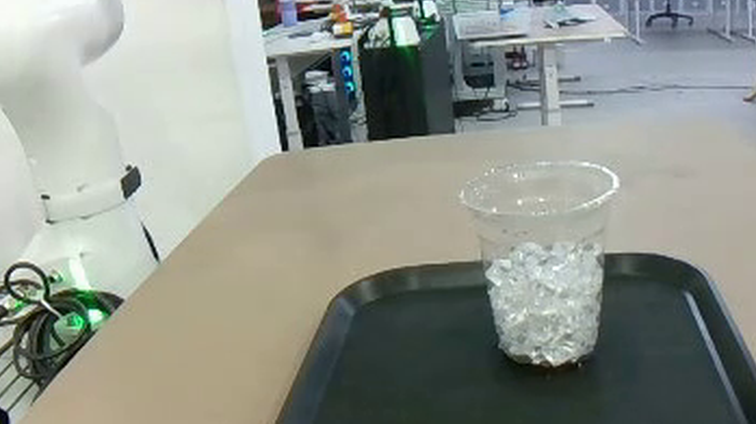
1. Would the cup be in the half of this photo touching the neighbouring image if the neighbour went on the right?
yes
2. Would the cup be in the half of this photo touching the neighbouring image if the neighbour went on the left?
no
